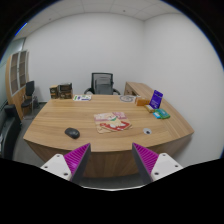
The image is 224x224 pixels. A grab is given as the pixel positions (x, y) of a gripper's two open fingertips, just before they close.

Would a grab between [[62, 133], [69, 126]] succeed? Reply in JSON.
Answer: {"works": false, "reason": "slips"}

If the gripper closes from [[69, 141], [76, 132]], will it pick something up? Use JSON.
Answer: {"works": false, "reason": "finger_hits_object"}

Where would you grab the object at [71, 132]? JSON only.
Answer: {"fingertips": [[72, 139], [79, 130]]}

